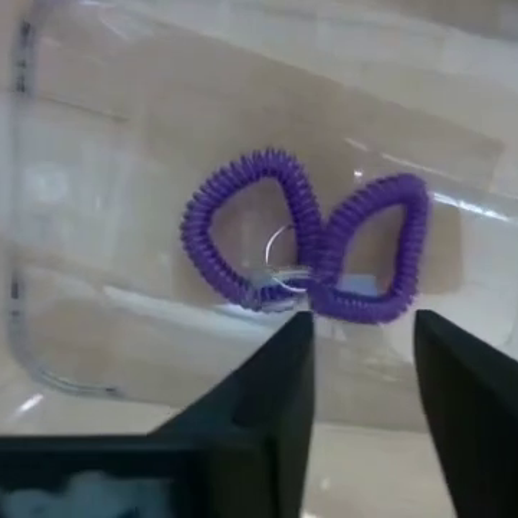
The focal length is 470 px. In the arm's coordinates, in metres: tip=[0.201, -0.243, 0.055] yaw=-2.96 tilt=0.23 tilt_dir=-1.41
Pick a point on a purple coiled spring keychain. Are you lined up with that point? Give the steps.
Purple coiled spring keychain: at (301, 252)
Going straight down, the gripper lands at: (358, 291)
Gap right in the picture ≈ -0.020 m
Gap up in the picture ≈ 0.013 m
Picture right, in the arm's axes = (cos(yaw), sin(yaw)) = (cos(-2.96), sin(-2.96)) = (-0.984, -0.181)
Picture up, in the arm's axes = (-sin(yaw), cos(yaw)) = (0.181, -0.984)
Move = gap right · picture right + gap up · picture up = -0.020 · (-0.984, -0.181) + 0.013 · (0.181, -0.984) = (0.022, -0.009) m
Target = tip + move = (0.201, -0.243) + (0.022, -0.009) = (0.223, -0.252) m
Distance to move = √(0.022² + (-0.009)²) = 0.024 m
Lined up (within 0.02 m)? 0.024 ≥ 0.02, so no
